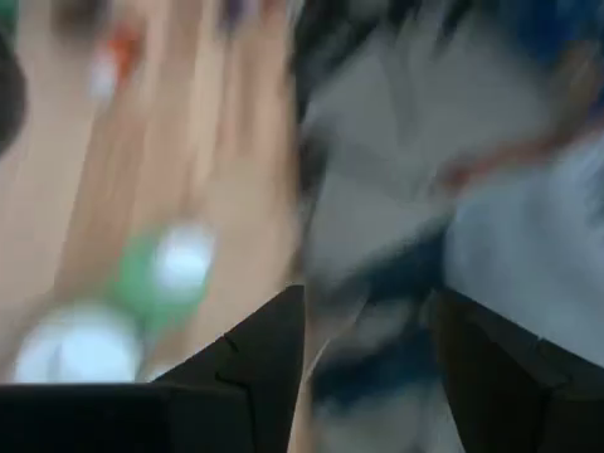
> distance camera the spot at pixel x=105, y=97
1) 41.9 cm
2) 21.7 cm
1
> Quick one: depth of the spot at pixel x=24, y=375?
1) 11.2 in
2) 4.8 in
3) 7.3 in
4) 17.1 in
1
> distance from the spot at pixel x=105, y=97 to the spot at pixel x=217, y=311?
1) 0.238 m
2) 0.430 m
1
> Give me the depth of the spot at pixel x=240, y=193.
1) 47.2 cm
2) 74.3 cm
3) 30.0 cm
1
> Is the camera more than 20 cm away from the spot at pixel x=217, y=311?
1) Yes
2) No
1
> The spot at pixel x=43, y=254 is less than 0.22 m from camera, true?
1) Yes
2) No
2
